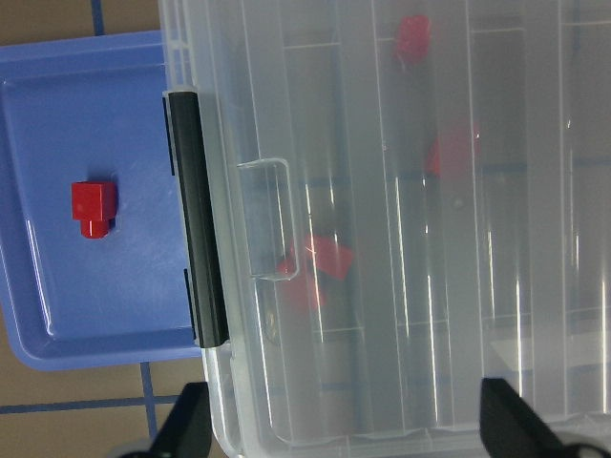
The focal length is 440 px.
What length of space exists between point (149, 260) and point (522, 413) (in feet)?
1.394

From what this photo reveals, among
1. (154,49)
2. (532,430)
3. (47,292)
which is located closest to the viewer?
(532,430)

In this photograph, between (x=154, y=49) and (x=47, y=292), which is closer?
(x=154, y=49)

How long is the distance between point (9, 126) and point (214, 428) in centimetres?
37.2

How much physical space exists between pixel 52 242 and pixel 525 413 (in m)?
0.486

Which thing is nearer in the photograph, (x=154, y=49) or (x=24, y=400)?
(x=154, y=49)

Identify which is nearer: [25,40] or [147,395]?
[25,40]

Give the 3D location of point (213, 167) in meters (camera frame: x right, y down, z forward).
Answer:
(-0.063, -0.042, 0.296)

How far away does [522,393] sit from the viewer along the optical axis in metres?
0.284

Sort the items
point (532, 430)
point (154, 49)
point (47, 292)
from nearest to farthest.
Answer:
point (532, 430) < point (154, 49) < point (47, 292)

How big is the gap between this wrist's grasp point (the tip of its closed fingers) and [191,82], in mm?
218

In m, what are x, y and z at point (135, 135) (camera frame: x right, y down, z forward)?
(-0.178, -0.098, 0.456)

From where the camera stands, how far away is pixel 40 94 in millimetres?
449

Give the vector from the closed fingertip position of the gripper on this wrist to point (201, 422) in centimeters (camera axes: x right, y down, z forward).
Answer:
(-4.5, 0.1, -2.5)

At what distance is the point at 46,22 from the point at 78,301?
11.37 inches

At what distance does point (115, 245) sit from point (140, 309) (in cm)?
7.5

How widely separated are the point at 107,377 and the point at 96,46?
13.87 inches

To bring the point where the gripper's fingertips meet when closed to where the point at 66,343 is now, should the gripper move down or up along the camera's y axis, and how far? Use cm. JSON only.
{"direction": "down", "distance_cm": 6.7}

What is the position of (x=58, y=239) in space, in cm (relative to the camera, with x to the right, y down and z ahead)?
(-26.6, 0.9, 47.3)

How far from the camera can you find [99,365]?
476mm

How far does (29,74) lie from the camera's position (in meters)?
0.441

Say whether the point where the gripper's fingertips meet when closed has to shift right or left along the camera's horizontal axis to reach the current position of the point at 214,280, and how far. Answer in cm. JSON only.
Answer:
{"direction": "left", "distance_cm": 7.7}

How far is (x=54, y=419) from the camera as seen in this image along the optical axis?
20.06 inches

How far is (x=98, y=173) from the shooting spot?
0.462 metres

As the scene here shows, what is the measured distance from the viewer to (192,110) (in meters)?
0.284

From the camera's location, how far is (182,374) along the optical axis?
0.501 metres

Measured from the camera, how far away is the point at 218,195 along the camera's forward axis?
0.299m
